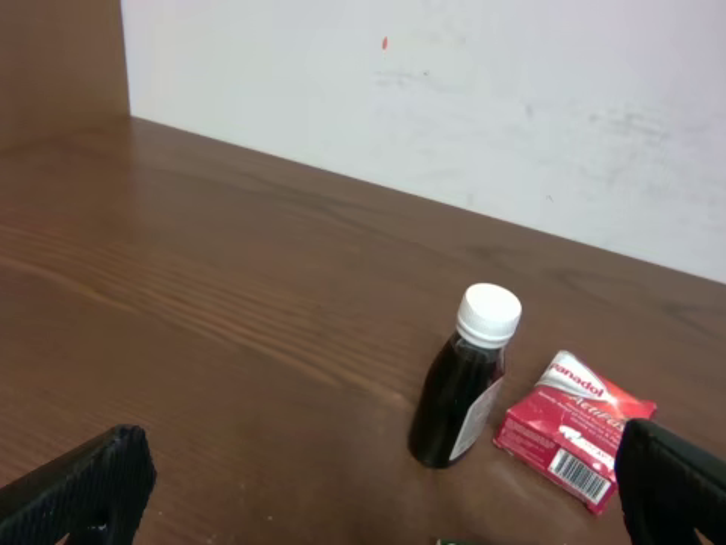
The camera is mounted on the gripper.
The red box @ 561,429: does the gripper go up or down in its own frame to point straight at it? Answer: It's down in the gripper's frame.
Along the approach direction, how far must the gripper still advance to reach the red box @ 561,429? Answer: About 147mm, forward only.
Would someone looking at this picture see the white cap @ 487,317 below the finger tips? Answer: No.
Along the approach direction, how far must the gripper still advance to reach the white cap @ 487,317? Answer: About 135mm, forward only.
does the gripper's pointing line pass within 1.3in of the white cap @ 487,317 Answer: no
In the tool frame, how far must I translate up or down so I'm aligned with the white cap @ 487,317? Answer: Move the gripper 52mm down.
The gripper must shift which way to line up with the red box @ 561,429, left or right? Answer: Right, I think.
